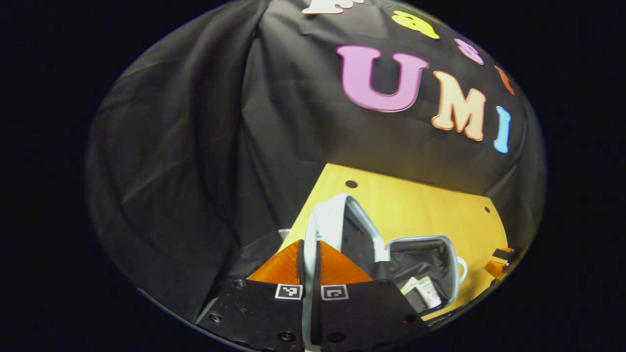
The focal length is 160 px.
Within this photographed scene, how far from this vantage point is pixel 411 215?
1.554ft

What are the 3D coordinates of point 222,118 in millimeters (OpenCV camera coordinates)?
(-353, -271, 492)

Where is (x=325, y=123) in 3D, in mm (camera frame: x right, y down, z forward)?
(51, -251, 580)

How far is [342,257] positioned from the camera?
0.106 m

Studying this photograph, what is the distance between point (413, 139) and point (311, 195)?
0.475m

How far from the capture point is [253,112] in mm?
583

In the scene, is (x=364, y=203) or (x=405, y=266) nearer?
(x=405, y=266)

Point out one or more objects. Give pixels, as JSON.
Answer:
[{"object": "lid", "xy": [337, 227]}]

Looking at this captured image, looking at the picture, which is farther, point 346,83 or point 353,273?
point 346,83

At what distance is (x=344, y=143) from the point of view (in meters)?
0.622

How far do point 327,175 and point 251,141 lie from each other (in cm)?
39.9

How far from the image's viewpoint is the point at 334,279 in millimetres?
77

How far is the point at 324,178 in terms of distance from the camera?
656mm

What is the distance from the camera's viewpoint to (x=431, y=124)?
43.4 centimetres

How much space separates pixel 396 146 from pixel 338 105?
291 millimetres

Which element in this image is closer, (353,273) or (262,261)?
(353,273)

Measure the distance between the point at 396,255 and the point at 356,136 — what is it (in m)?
0.500

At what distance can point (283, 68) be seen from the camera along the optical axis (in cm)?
43.6
